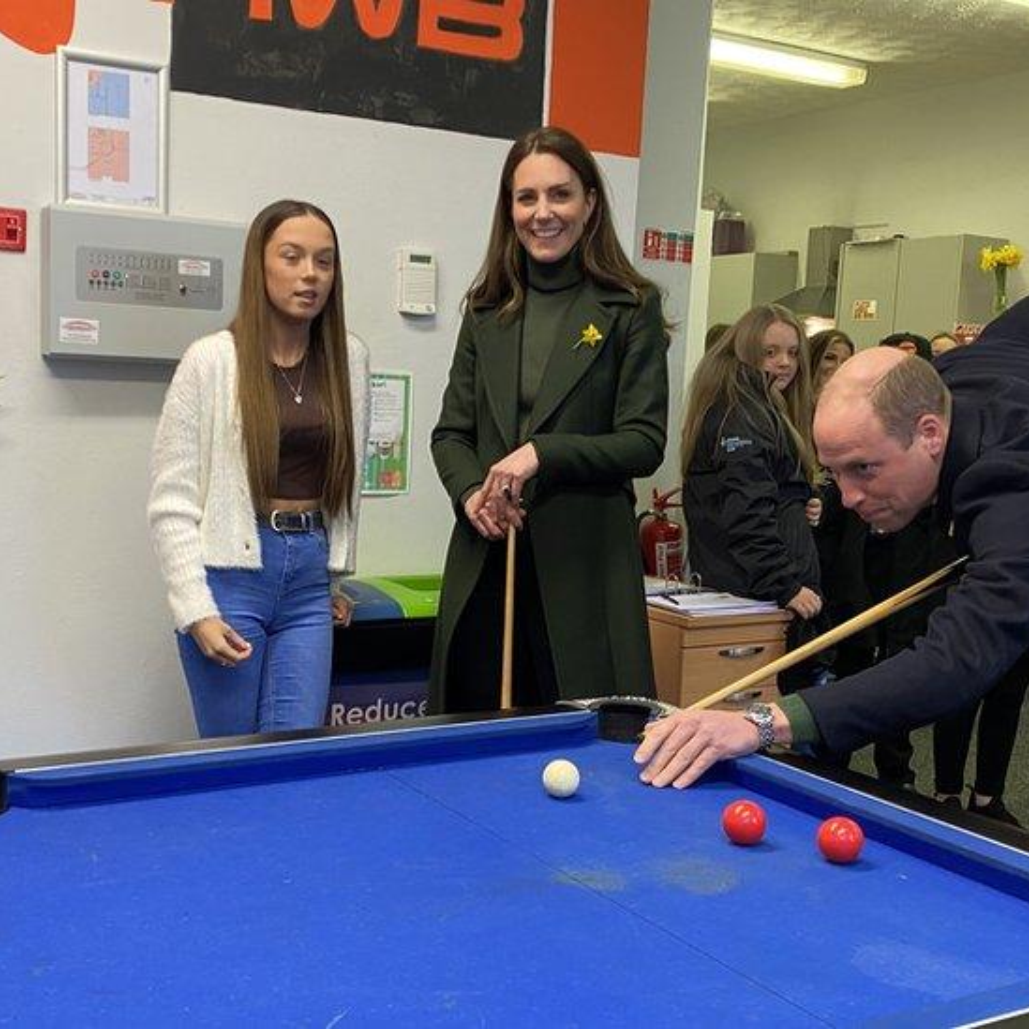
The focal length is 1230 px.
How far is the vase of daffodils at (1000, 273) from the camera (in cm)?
647.7
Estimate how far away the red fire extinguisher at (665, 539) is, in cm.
443.4
